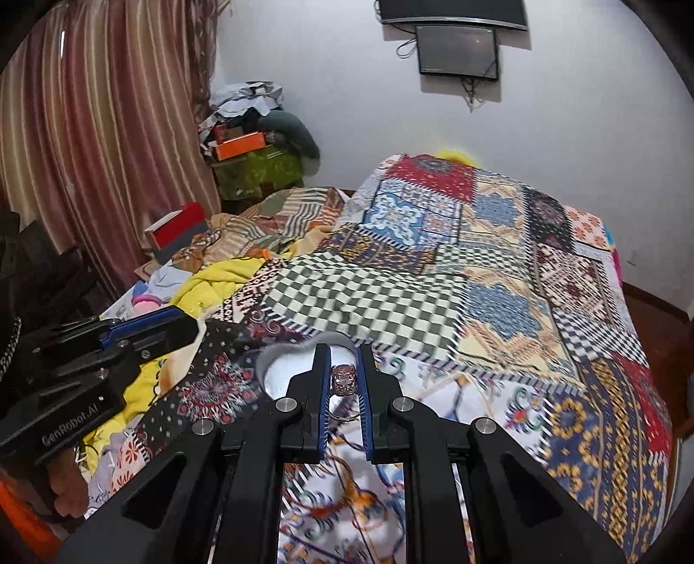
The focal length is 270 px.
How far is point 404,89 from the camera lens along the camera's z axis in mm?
1099

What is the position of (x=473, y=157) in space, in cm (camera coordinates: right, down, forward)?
(71.7, -68.0, 116.4)

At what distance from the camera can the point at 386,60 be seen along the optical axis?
1022 millimetres

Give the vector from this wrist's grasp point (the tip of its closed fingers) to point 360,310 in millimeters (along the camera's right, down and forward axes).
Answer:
(25, -9, 182)

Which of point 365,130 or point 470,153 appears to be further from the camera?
point 365,130

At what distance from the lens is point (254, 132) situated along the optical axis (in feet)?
4.262

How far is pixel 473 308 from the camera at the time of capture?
0.295 metres

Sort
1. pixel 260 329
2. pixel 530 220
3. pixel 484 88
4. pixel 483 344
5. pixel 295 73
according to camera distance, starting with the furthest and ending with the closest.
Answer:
pixel 295 73
pixel 484 88
pixel 530 220
pixel 260 329
pixel 483 344

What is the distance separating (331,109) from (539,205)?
1.323 meters

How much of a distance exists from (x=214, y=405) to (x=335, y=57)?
1.689 metres

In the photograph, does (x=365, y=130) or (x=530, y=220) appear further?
(x=365, y=130)

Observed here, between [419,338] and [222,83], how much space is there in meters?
2.296

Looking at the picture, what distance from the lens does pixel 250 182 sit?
144.8cm

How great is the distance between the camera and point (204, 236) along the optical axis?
87.3cm

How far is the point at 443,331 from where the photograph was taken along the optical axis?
268 millimetres

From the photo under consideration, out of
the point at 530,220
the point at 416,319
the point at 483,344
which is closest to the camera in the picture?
the point at 483,344

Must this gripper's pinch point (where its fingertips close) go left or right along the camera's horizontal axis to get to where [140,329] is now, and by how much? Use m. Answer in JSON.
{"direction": "left", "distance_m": 0.105}

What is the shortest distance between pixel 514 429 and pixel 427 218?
496 mm

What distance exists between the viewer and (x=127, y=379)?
3.51 inches

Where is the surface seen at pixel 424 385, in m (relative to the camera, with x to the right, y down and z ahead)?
(0.080, 0.091, 0.225)

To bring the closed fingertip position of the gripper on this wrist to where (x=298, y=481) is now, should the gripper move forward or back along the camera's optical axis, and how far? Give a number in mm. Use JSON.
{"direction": "forward", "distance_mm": 56}

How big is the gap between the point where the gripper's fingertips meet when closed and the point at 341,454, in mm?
134

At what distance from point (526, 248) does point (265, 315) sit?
1.777 ft

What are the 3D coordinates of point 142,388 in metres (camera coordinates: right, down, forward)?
(-0.358, 0.186, 0.371)

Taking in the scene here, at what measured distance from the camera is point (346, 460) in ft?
0.653

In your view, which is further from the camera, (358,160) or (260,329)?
(358,160)

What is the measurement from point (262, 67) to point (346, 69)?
2.127ft
